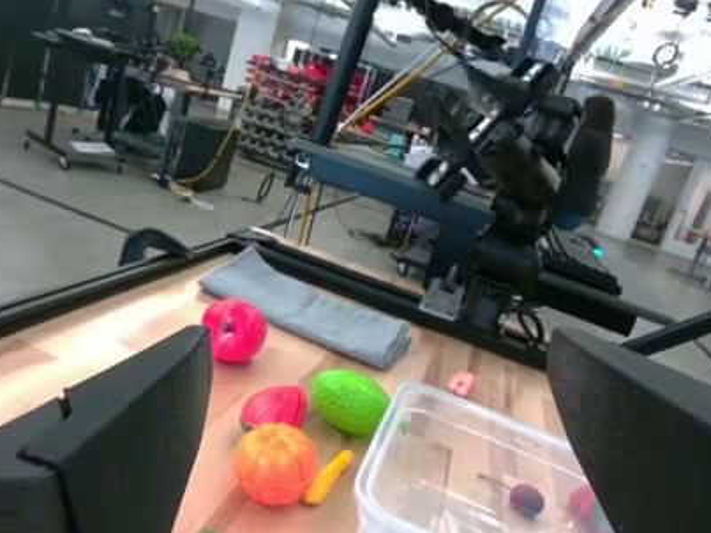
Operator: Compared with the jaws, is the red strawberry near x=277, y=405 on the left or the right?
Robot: left
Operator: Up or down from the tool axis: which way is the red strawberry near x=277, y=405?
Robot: down
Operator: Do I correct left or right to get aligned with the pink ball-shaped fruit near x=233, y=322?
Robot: left
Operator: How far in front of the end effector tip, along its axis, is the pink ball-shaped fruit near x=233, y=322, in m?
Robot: 0.291 m
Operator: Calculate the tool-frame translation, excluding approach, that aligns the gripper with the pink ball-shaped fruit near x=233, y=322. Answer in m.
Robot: left 0.085 m, then down 0.142 m
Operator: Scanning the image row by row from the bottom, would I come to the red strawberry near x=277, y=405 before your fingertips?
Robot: yes
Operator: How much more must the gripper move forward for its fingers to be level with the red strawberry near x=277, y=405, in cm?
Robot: 20.7 cm
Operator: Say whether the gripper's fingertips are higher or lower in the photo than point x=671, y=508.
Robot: higher
